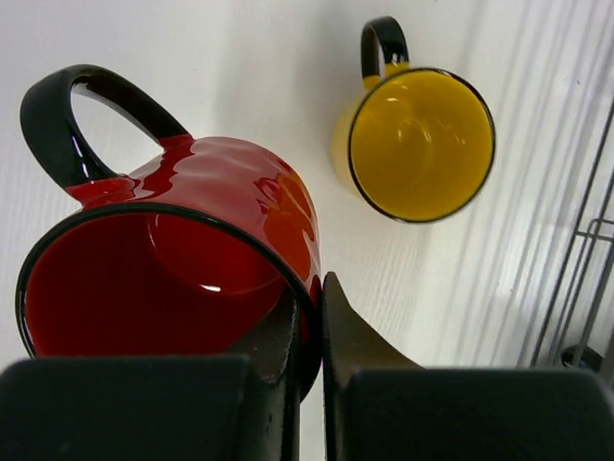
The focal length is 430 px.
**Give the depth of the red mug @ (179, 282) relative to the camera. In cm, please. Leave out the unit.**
18.6

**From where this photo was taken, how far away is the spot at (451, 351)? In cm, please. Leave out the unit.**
36.3

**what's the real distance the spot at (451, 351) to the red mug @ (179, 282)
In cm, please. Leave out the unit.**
26.5

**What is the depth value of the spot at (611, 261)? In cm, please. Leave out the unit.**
35.9

